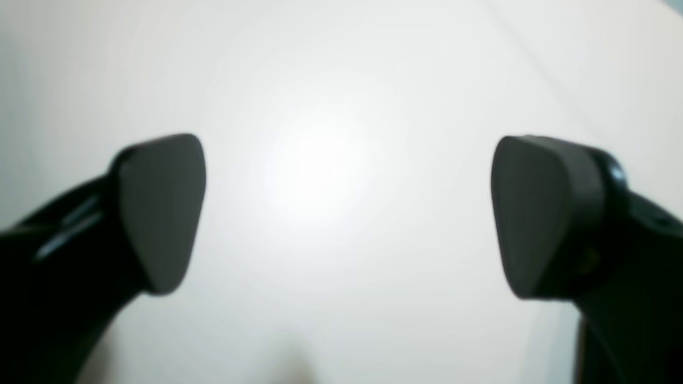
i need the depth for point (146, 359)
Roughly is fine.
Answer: 18 cm
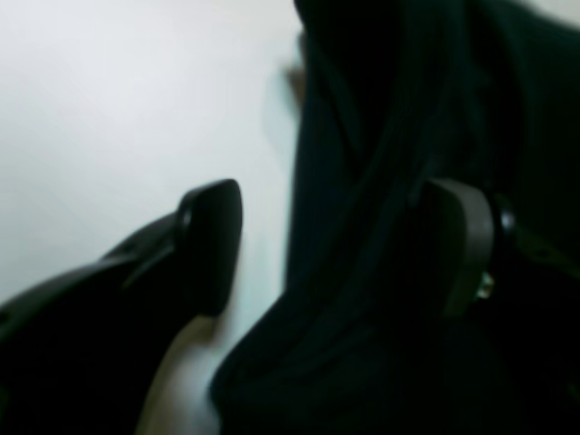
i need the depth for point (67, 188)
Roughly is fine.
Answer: 12 cm
